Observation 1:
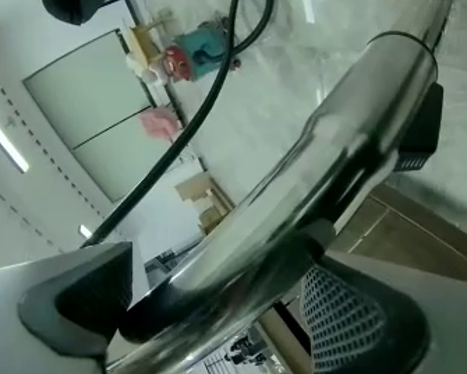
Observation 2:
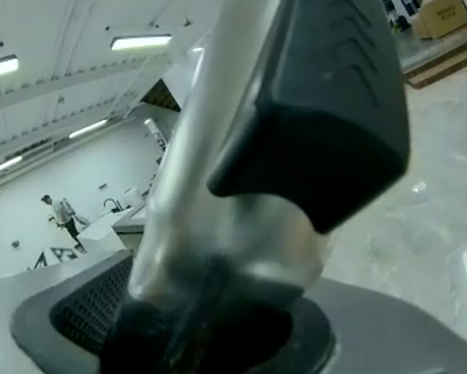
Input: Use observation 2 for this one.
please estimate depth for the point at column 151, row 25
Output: About 2.4 metres.
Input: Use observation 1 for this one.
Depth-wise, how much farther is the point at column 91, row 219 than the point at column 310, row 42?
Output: 3.3 metres more distance.
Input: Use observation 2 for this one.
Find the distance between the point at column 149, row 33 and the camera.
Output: I'd say 2.6 metres.
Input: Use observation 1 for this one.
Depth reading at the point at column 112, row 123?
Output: The camera is 3.9 metres from the point at column 112, row 123.
